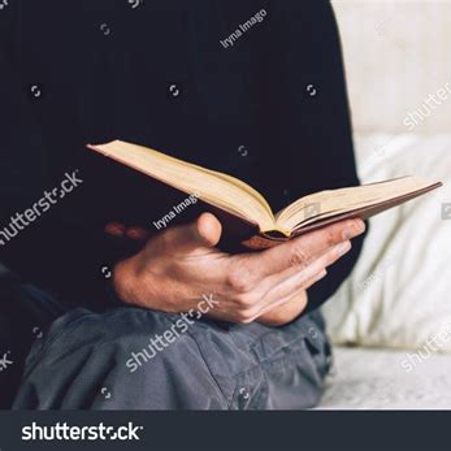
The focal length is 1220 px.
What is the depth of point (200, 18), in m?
1.149
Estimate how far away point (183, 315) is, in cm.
99.2
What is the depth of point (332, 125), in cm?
112.5
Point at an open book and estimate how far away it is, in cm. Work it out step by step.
Pixel: (255, 208)
Edges: (89, 146), (439, 185)
Apparent span = sqrt((439 - 89)^2 + (185 - 146)^2) = 352 px
Actual span ≈ 26.0 cm
Depth = focal length * actual span / apparent span = 1220 * 26.0 / 352 = 90.1 cm
